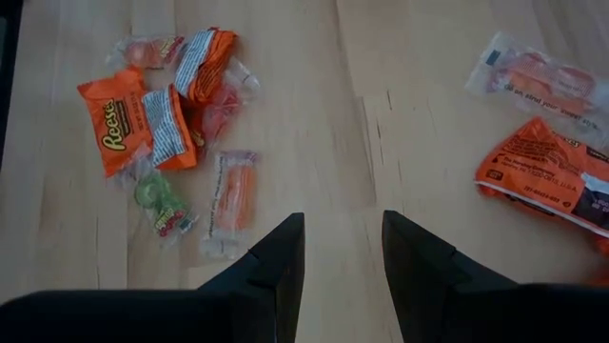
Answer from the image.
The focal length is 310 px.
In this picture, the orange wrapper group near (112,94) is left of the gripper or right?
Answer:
Left.
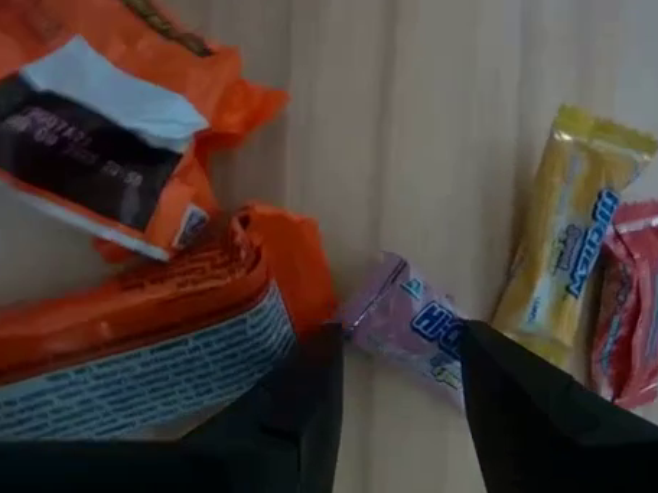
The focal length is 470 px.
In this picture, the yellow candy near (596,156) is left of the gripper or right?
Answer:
Right.
